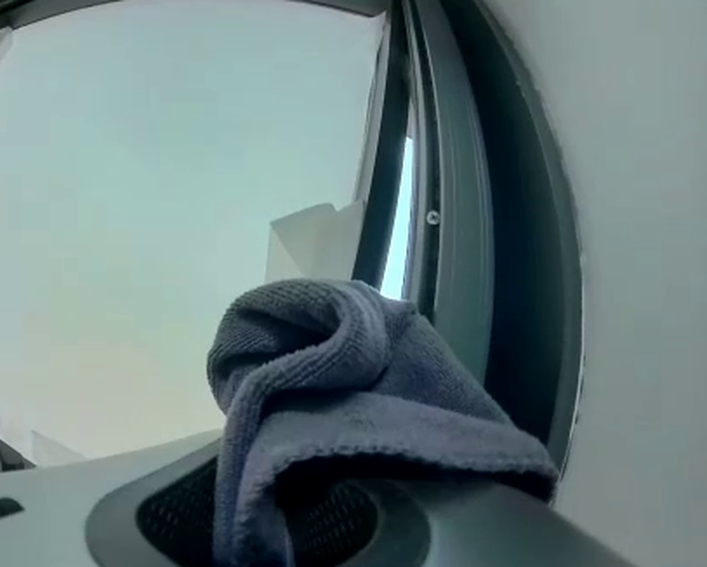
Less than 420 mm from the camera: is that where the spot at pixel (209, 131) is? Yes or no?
Yes.
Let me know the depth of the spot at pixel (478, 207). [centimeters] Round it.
13 cm.
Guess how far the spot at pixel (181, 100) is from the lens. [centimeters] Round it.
25 cm.
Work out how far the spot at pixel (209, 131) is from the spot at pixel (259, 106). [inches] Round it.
3 in.
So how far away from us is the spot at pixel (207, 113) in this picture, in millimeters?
258 mm.
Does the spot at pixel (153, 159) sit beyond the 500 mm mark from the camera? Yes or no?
No.
